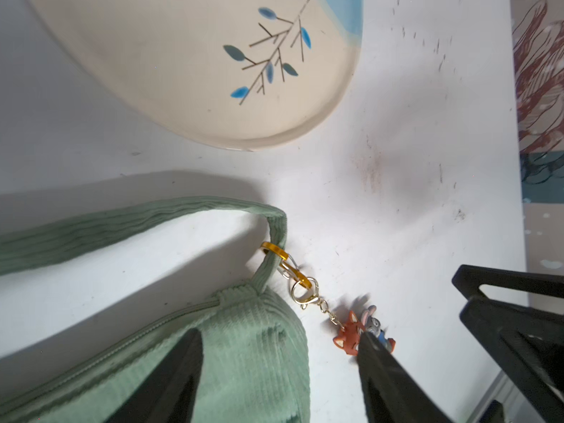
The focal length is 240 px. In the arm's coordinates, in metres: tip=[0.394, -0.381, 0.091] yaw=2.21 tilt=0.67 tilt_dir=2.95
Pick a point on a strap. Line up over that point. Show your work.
Strap: pixel (100, 232)
Where the gripper would land: (241, 298)
Offset right in the picture ≈ -0.067 m
Offset up in the picture ≈ 0.036 m
Picture right, in the arm's axes = (cos(yaw), sin(yaw)) = (cos(2.21), sin(2.21)) = (-0.597, 0.803)
Picture up, in the arm's axes = (-sin(yaw), cos(yaw)) = (-0.803, -0.597)
Move = offset right × picture right + offset up × picture up = -0.067 × (-0.597, 0.803) + 0.036 × (-0.803, -0.597) = (0.011, -0.075) m
New position = tip + move = (0.394, -0.381) + (0.011, -0.075) = (0.405, -0.456) m
Length of the move = √(0.011² + (-0.075)²) = 0.076 m
Already lined up (within 0.02 m)? 0.076 ≥ 0.02, so no
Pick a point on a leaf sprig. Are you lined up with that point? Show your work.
Leaf sprig: pixel (270, 72)
Where the gripper would land: (241, 298)
Offset right in the picture ≈ 0.029 m
Offset up in the picture ≈ 0.131 m
Picture right, in the arm's axes = (cos(yaw), sin(yaw)) = (cos(2.21), sin(2.21)) = (-0.597, 0.803)
Picture up, in the arm's axes = (-sin(yaw), cos(yaw)) = (-0.803, -0.597)
Move = offset right × picture right + offset up × picture up = 0.029 × (-0.597, 0.803) + 0.131 × (-0.803, -0.597) = (-0.123, -0.055) m
New position = tip + move = (0.394, -0.381) + (-0.123, -0.055) = (0.271, -0.436) m
Length of the move = √((-0.123)² + (-0.055)²) = 0.135 m
Lined up (within 0.02 m)? 0.135 ≥ 0.02, so no
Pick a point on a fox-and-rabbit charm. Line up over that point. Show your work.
Fox-and-rabbit charm: pixel (349, 334)
Where the gripper would land: (241, 298)
Offset right in the picture ≈ 0.098 m
Offset up in the picture ≈ -0.053 m
Picture right, in the arm's axes = (cos(yaw), sin(yaw)) = (cos(2.21), sin(2.21)) = (-0.597, 0.803)
Picture up, in the arm's axes = (-sin(yaw), cos(yaw)) = (-0.803, -0.597)
Move = offset right × picture right + offset up × picture up = 0.098 × (-0.597, 0.803) + (-0.053) × (-0.803, -0.597) = (-0.016, 0.110) m
New position = tip + move = (0.394, -0.381) + (-0.016, 0.110) = (0.378, -0.271) m
Length of the move = √((-0.016)² + 0.110²) = 0.111 m
Already lined up (within 0.02 m)? 0.111 ≥ 0.02, so no
